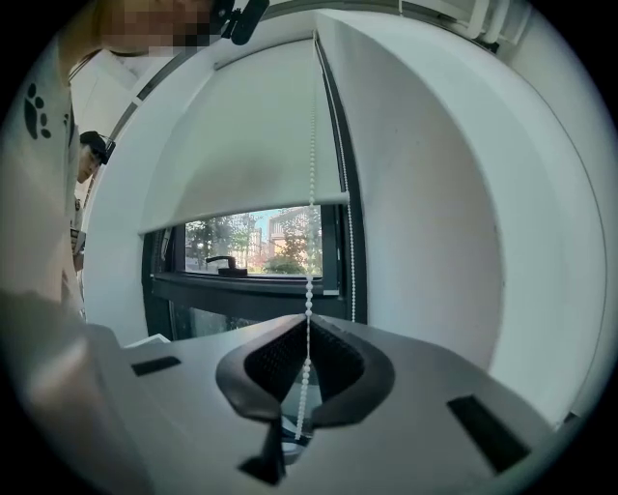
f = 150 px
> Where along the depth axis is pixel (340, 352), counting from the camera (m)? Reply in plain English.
About 0.070 meters.
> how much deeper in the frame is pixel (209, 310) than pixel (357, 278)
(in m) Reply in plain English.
Something like 0.102 meters.
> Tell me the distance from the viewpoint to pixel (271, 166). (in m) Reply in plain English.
Depth: 0.296 meters.
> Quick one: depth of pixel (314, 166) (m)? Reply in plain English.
It's about 0.282 meters away.
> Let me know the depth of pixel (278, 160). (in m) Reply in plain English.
The depth is 0.295 meters.
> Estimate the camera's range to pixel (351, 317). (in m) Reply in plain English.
Somewhere near 0.241 meters.
